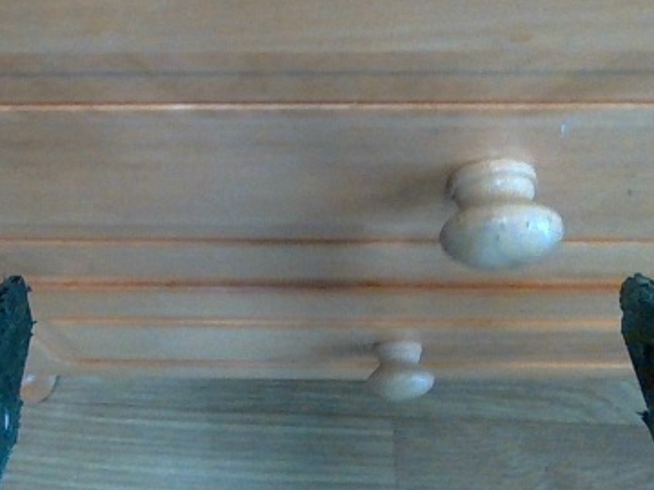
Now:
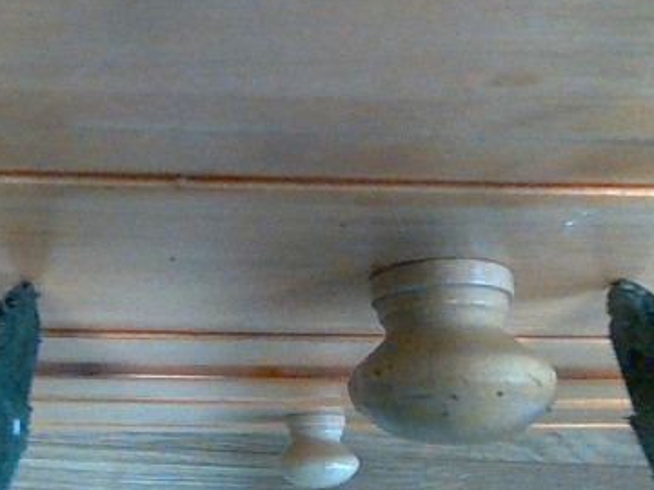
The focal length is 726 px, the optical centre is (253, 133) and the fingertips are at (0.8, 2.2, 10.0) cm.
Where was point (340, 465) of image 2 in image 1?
[420, 378]
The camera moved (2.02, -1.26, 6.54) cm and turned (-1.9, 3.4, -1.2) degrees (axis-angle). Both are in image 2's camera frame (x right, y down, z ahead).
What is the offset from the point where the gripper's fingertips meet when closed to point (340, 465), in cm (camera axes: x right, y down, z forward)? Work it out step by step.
In image 1: (420, 378)
Lens distortion: small
Without the rotation = (420, 378) rotated by (1.9, -3.4, 1.2) degrees = (369, 352)
Disparity in y = 352 − 465 = -113 px
Pixels from centre = 352 − 133 = 219 px
Depth = (focal length × move down − pixels from centre × move ahead) ÷ disparity = (726 × (-1.26) − 219 × 6.54) ÷ (-113) = (-914.76 − 1432.26) ÷ (-113) = -2347.02 ÷ (-113) = 20.8 cm
Right of the camera = (x − centre x) × depth ÷ focal length = (340 − 253) × 20.8 ÷ 726 = 2.5 cm
Down from the camera = (y − centre y) × depth ÷ focal length = (465 − 133) × 20.8 ÷ 726 = 9.5 cm
Offset = (right, down, depth) − fingertips = (2.5, 9.5, 20.8) − (0.8, 2.2, 10.0) = (1.7, 7.3, 10.8) cm
Would closing now pinch that exact spot? no
